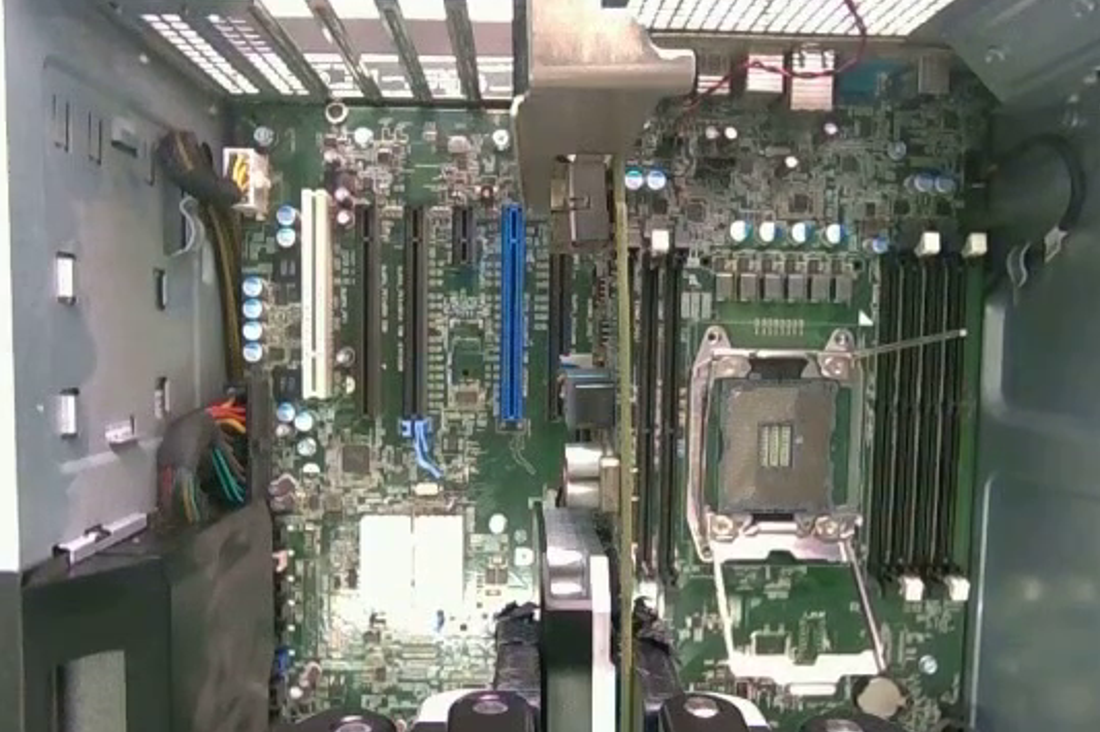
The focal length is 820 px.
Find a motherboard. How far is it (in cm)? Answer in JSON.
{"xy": [422, 551], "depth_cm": 35.2}
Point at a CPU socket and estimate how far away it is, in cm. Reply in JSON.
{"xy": [781, 436], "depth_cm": 35.5}
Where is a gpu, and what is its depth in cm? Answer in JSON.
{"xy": [578, 603], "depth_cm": 13.6}
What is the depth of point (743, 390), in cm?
35.2
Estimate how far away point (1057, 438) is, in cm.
30.8
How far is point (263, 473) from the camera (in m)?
0.336
